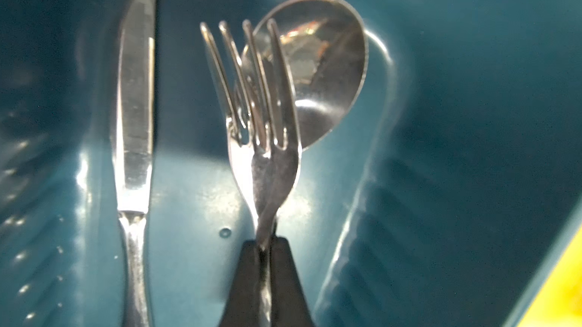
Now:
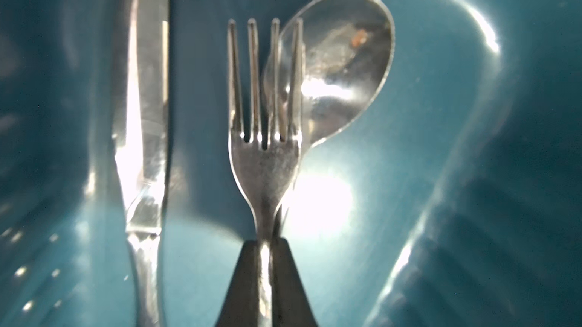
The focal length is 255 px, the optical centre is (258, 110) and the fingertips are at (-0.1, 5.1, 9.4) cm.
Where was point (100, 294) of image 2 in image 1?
[92, 273]
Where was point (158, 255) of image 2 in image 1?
[144, 236]
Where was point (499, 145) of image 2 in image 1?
[404, 133]
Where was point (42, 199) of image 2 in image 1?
[46, 188]
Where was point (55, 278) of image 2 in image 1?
[53, 258]
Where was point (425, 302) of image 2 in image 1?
[364, 264]
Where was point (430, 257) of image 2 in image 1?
[365, 226]
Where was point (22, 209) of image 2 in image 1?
[26, 198]
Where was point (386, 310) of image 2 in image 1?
[337, 276]
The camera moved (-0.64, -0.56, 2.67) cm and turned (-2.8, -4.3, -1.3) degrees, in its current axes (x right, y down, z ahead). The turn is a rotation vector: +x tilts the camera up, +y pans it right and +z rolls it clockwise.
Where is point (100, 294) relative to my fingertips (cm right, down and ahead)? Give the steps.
In image 1: (92, 273)
Lens distortion: small
With the camera's turn undone = (92, 273) rotated by (2.8, 4.3, 1.3) degrees = (119, 246)
Shift in y = 246 - 294 = -48 px
Pixels from centre = 246 - 110 = 136 px
Depth = (focal length · move down - pixels from centre · move ahead) / shift = (255 · (-0.56) - 136 · 2.67) / (-48) = (-142.8 - 363.12) / (-48) = -505.92 / (-48) = 10.5 cm
Right of the camera ≈ -6.6 cm
Down from the camera ≈ 7.1 cm
Offset = (right, down, depth) - fingertips = (-6.6, 7.1, 10.5) - (-0.1, 5.1, 9.4) = (-6.5, 2.0, 1.1) cm
Would the fingertips close on that exact spot? no
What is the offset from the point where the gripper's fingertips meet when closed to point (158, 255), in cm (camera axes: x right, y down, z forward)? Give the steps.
In image 1: (144, 236)
Lens distortion: small
With the camera's turn undone = (144, 236) rotated by (2.8, 4.3, 1.3) degrees = (166, 215)
Shift in y = 215 - 255 = -40 px
Pixels from centre = 215 - 110 = 105 px
Depth = (focal length · move down - pixels from centre · move ahead) / shift = (255 · (-0.56) - 105 · 2.67) / (-40) = (-142.8 - 280.35) / (-40) = -423.15 / (-40) = 10.6 cm
Right of the camera ≈ -4.2 cm
Down from the camera ≈ 5.7 cm
Offset = (right, down, depth) - fingertips = (-4.2, 5.7, 10.6) - (-0.1, 5.1, 9.4) = (-4.1, 0.6, 1.2) cm
Would the fingertips close on that exact spot? maybe
